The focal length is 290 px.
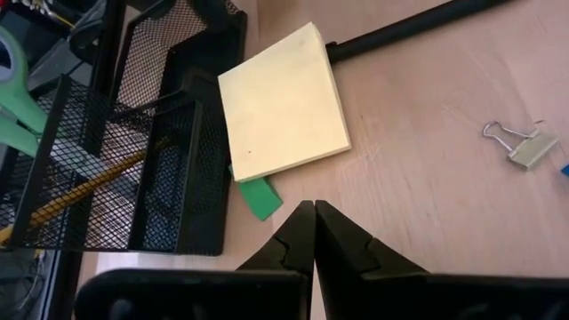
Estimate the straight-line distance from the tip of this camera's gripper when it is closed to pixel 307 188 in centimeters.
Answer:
6.7

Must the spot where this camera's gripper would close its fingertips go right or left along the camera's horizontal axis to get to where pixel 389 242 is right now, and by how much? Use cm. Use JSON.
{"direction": "right", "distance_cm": 4.1}

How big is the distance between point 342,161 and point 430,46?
8.0 cm

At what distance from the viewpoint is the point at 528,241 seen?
0.375ft

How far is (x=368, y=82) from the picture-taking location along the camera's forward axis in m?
0.174

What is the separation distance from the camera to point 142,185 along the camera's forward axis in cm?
20.9

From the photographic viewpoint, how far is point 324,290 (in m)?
0.087

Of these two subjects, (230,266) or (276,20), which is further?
(276,20)

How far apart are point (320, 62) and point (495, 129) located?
95 millimetres

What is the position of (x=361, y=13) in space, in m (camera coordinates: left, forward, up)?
(-0.049, 0.190, 0.099)

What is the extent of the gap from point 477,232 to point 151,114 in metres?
0.218

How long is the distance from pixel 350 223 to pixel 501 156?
3.58 inches

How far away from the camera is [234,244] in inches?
7.66

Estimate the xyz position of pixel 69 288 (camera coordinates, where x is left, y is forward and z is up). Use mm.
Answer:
(216, 282, -124)

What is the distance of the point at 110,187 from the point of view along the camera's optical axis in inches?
7.78

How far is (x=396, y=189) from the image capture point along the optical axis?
14.8cm

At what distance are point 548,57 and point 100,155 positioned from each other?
0.847ft

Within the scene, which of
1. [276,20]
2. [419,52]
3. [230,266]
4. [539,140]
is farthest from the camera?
[276,20]

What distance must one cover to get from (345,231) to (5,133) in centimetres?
21.4

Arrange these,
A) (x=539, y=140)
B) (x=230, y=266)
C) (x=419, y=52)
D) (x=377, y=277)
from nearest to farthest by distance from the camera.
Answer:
1. (x=377, y=277)
2. (x=539, y=140)
3. (x=419, y=52)
4. (x=230, y=266)

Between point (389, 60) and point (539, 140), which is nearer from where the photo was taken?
point (539, 140)

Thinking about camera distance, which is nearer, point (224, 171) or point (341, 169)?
point (341, 169)

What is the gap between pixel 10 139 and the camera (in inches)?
6.89

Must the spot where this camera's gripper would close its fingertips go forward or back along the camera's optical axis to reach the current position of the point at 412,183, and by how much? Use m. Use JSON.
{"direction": "forward", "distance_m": 0.035}

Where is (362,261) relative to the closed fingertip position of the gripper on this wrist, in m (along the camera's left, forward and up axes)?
(-0.006, -0.047, -0.002)

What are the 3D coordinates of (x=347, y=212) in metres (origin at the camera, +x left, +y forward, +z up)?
(-0.033, 0.159, -0.027)

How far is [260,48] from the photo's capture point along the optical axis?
0.776 feet
